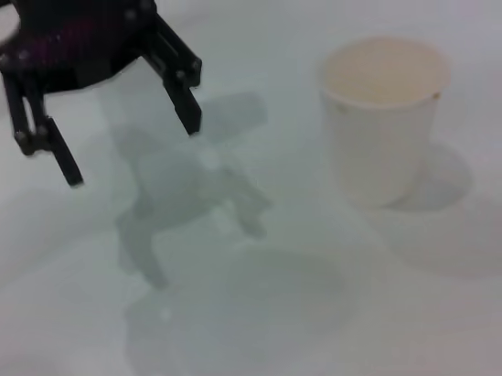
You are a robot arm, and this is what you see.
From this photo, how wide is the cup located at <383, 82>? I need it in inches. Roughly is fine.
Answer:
Roughly 3 in.
